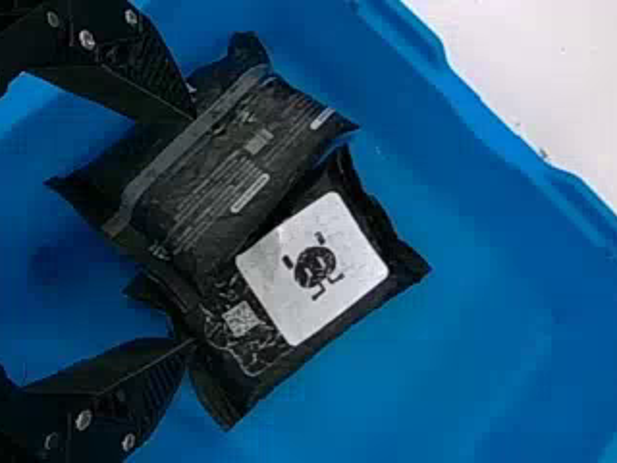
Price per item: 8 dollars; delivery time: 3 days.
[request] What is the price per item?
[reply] The price per item is 8 dollars.
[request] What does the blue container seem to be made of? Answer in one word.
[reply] Plastic
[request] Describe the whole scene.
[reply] Black packets lie together in a blue container, one showing lines of small print and another showing a white label with a dark cartoon-like figure. Two black gripper fingers reach in from the left, close to the packets. A plain white surface is visible beyond the container at the upper right.
[request] I'd like the distance from the camera to pixel <484, 222>. Tell me briefly.
[reply] Depth: 244 mm.
[request] How far is the black packets @ <224, 182> away from pixel <182, 313>? Tell me briefly.
[reply] Best guess: 67 mm.
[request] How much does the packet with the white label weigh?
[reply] I can't tell its weight from a photo.
